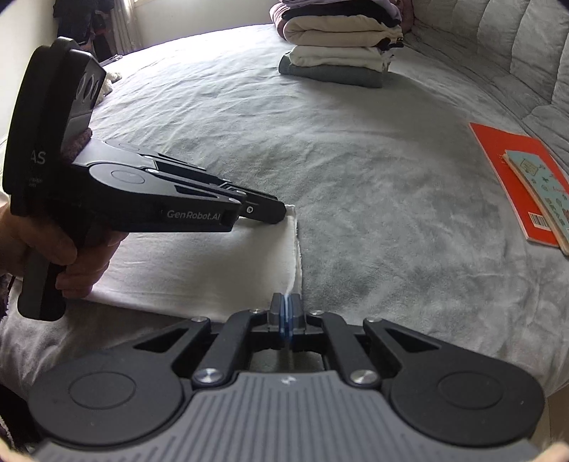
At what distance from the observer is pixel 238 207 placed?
0.142 meters

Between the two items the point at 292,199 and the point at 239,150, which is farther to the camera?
the point at 239,150

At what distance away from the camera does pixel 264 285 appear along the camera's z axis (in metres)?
0.169

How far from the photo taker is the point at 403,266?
6.68 inches

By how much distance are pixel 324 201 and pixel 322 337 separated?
0.464ft

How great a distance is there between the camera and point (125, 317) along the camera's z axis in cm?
15.6

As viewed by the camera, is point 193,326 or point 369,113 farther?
point 369,113

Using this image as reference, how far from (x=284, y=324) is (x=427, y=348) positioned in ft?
0.195

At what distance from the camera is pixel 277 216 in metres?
0.189

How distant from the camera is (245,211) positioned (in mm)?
171

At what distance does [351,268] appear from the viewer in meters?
0.173

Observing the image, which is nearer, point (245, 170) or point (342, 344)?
point (342, 344)

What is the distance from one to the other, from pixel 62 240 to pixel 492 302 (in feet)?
0.895

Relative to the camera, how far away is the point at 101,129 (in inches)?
14.67

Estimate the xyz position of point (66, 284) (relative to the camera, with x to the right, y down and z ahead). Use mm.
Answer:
(-141, 31, 124)

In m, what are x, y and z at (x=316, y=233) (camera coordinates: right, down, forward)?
(0.022, -0.002, 0.195)

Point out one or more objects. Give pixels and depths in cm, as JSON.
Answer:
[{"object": "white cloth", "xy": [221, 263], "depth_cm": 18.2}, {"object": "grey bed cover", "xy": [356, 171], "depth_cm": 24.0}]

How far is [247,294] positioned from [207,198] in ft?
0.231
